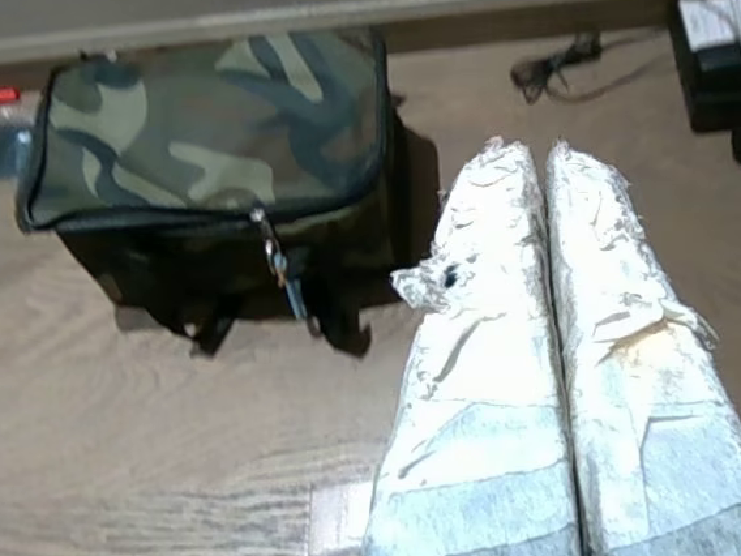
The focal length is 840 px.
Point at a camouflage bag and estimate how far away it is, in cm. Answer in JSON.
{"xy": [210, 179], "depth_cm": 70.3}
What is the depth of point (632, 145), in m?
0.881
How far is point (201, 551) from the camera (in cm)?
70.4
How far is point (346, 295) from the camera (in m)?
0.818
